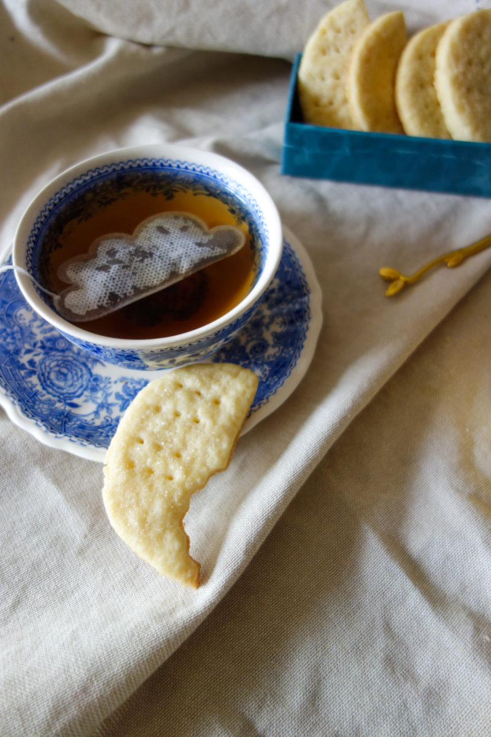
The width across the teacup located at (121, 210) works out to 10.3 centimeters.
